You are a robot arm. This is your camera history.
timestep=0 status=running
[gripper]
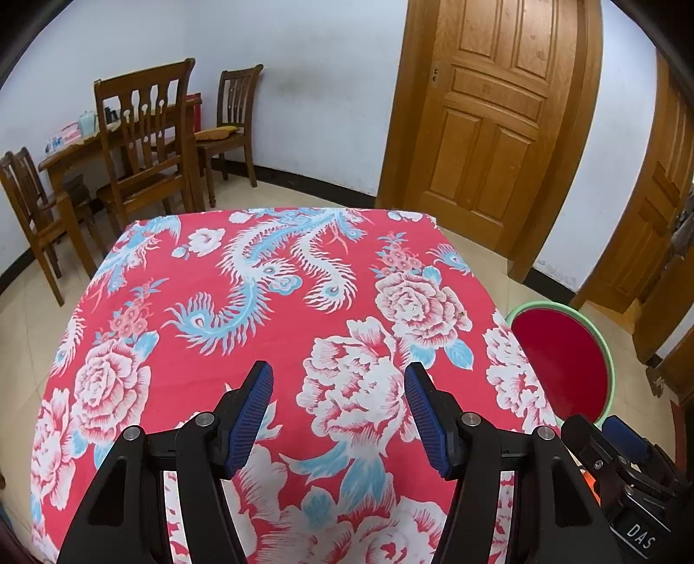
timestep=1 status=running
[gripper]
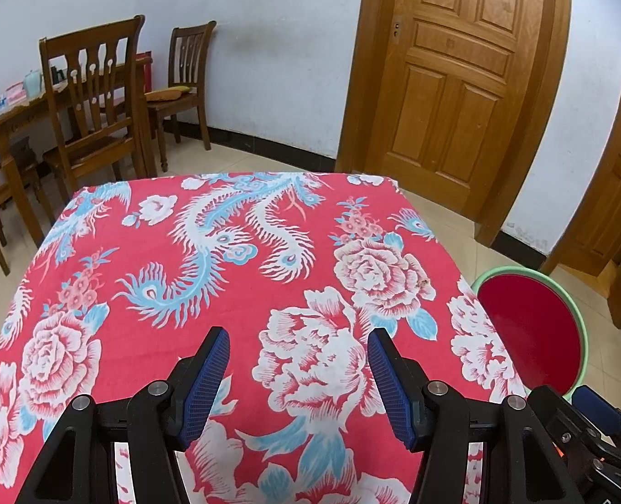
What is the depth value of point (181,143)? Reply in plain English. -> That's 185.2 centimetres.
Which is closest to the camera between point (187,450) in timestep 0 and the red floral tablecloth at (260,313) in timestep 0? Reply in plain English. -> Point (187,450) in timestep 0 is nearer the lens.
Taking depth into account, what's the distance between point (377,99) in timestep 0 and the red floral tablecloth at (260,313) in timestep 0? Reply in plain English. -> It comes to 137.9 centimetres.
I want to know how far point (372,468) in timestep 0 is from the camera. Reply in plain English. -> About 17.2 centimetres from the camera.
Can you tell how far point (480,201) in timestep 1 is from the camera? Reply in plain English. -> Depth: 141.2 centimetres.
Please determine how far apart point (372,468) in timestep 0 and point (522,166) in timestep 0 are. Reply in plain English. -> Roughly 158.1 centimetres.
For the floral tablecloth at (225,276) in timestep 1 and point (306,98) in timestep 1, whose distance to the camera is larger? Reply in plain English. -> Point (306,98) in timestep 1.
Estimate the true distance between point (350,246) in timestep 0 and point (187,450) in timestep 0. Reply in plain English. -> roughly 33.8 centimetres
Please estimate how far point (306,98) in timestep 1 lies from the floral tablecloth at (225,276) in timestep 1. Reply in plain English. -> Just about 141.8 centimetres.
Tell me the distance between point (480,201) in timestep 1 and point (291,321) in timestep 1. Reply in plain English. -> roughly 158.5 centimetres
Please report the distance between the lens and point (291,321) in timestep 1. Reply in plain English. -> Its depth is about 24.6 centimetres.
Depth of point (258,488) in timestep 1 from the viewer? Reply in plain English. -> Estimated at 13.8 centimetres.
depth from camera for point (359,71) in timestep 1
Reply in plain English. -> Roughly 116.6 centimetres from the viewpoint.
